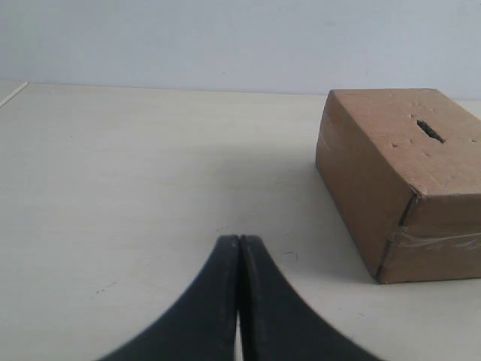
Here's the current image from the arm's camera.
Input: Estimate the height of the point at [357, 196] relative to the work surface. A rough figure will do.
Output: approx. 0.05 metres
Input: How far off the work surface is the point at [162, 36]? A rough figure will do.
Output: approx. 0.09 metres
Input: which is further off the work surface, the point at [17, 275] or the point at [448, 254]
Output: the point at [448, 254]
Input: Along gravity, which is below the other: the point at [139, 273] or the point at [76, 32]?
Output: the point at [139, 273]
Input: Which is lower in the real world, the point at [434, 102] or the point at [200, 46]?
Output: the point at [200, 46]
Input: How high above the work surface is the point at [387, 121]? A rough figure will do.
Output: approx. 0.10 metres
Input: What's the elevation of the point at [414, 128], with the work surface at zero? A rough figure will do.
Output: approx. 0.10 metres
